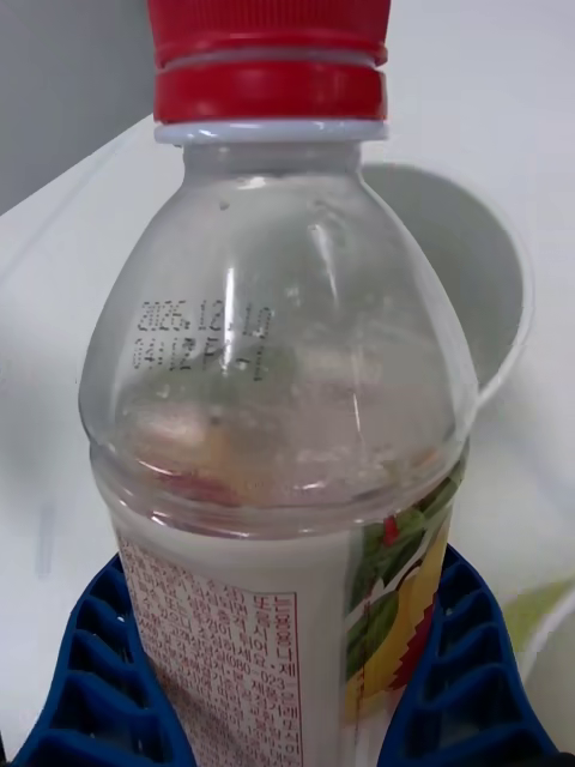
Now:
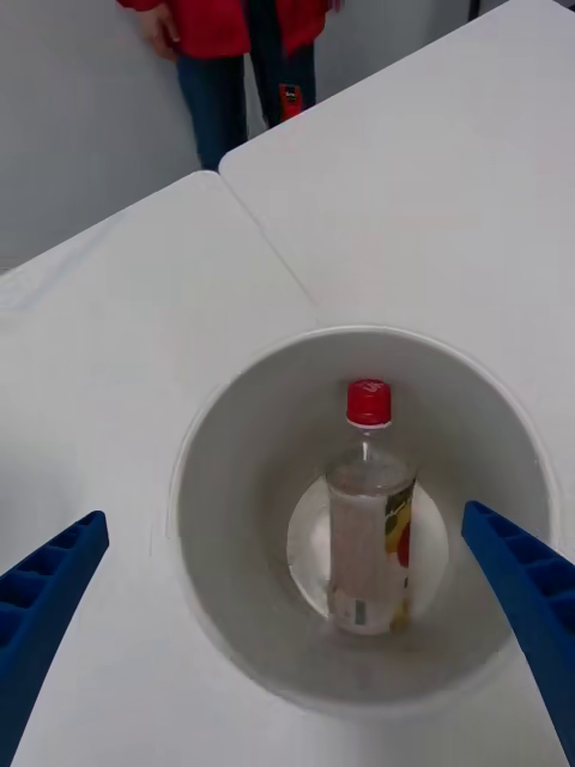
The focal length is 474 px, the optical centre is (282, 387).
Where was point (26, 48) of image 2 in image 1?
out of view
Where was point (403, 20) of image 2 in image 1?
out of view
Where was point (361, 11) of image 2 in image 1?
out of view
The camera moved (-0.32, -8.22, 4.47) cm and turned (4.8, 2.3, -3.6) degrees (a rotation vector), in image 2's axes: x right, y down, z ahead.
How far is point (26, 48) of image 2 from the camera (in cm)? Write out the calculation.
Same point in image 1: out of view, so can't triangulate
Depth ≈ 101.1 cm
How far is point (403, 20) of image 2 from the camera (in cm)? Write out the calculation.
Same point in image 1: out of view, so can't triangulate
Depth ≈ 124.8 cm
